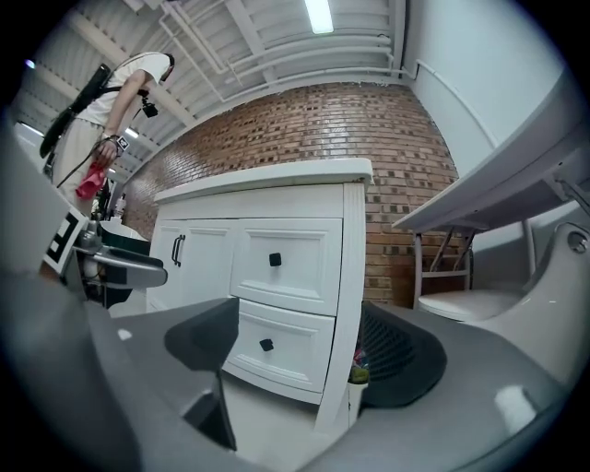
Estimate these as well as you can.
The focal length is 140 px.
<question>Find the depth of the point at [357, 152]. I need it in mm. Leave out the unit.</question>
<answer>777</answer>
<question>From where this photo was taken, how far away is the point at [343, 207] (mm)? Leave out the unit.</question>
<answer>304</answer>
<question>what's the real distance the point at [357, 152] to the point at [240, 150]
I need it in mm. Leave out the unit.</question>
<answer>995</answer>
